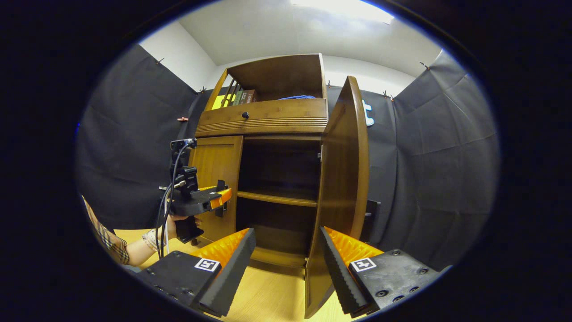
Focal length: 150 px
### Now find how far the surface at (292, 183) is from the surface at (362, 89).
Roughly 1175 millimeters.

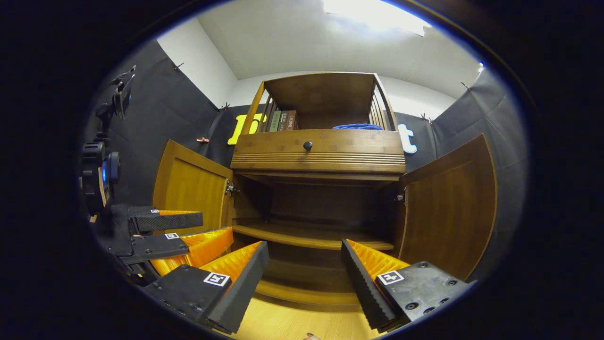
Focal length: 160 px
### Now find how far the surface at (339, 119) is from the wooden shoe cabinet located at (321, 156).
Roughly 540 millimeters.

